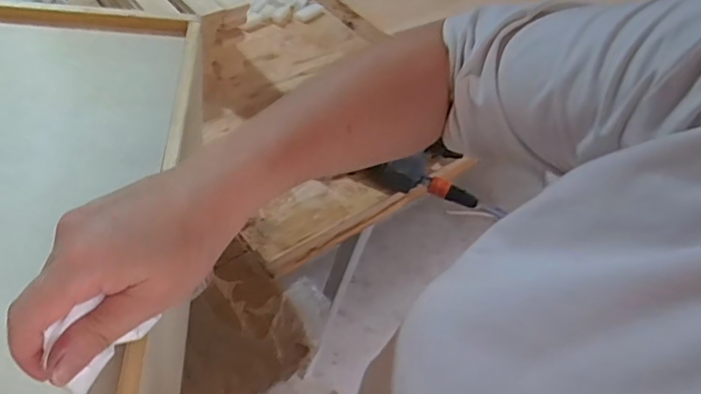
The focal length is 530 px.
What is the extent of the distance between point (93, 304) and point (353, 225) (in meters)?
0.510

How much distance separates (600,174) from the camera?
25.6 cm

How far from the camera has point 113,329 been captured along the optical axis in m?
0.229

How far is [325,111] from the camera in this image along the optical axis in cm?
31.6

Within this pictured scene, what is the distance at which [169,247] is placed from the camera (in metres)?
0.239

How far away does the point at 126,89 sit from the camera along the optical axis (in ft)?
1.333

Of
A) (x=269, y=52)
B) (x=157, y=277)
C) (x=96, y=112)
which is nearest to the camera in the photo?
(x=157, y=277)

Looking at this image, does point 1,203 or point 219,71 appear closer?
point 1,203

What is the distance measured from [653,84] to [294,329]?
424 millimetres

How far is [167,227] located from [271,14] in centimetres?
78.8

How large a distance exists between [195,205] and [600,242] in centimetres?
18.2

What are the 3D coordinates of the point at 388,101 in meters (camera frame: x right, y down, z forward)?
(0.020, -0.059, 0.333)

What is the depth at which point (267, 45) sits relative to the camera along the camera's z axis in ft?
2.967

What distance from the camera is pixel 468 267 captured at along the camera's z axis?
11.90 inches

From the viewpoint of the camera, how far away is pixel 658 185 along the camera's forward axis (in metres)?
0.239

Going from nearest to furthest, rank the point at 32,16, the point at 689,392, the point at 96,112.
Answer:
the point at 689,392, the point at 96,112, the point at 32,16

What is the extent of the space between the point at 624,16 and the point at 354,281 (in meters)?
1.349

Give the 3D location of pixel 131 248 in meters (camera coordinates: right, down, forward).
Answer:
(-0.100, 0.024, 0.229)

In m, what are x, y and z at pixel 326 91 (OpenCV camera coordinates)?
(-0.017, -0.066, 0.332)

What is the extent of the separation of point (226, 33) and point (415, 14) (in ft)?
1.284

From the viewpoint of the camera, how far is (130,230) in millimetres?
231

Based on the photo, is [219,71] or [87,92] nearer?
[87,92]

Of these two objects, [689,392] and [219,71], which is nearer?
[689,392]
